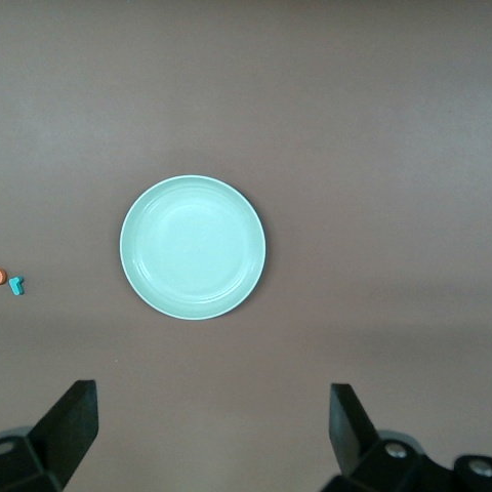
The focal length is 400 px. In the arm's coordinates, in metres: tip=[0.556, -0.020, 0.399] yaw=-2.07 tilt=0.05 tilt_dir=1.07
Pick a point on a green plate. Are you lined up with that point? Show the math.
Green plate: at (192, 236)
Where the gripper would land: (246, 258)
Error right in the image ≈ -0.074 m
Error up in the image ≈ 0.030 m
Image right, in the arm's axes = (cos(yaw), sin(yaw)) = (cos(-2.07), sin(-2.07)) = (-0.479, -0.878)
Image up, in the arm's axes = (-sin(yaw), cos(yaw)) = (0.878, -0.479)
Move = error right · image right + error up · image up = -0.074 · (-0.479, -0.878) + 0.030 · (0.878, -0.479) = (0.062, 0.051) m
Goal = tip + move = (0.556, -0.020) + (0.062, 0.051) = (0.618, 0.031) m
Length of the move = √(0.062² + 0.051²) = 0.080 m
Lined up (within 0.02 m)? 0.080 ≥ 0.02, so no
